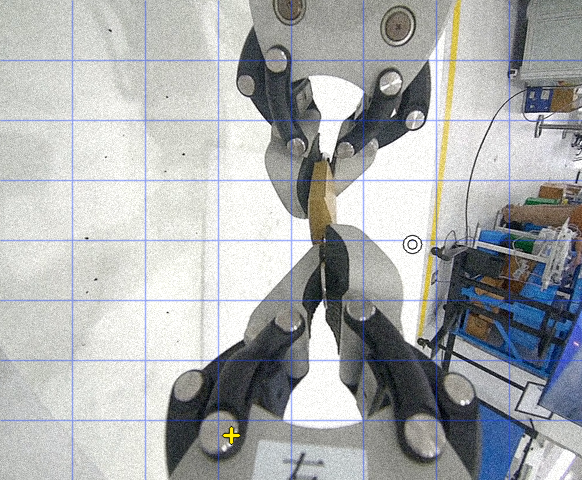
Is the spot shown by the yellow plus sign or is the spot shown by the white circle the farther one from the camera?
The spot shown by the white circle
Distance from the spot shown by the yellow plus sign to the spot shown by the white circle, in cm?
53.1 cm
